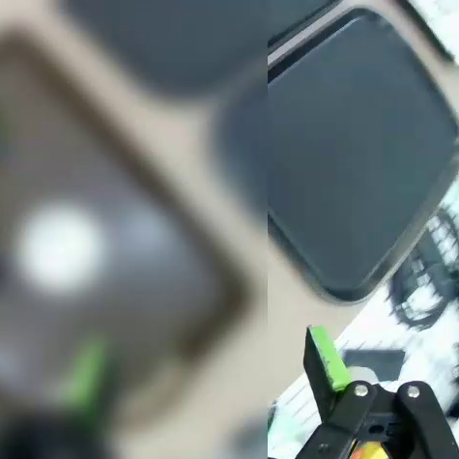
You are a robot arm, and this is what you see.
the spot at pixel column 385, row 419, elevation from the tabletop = 0.26 meters
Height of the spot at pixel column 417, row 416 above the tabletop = 0.27 meters
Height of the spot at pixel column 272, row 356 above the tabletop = 0.00 meters
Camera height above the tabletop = 0.33 meters
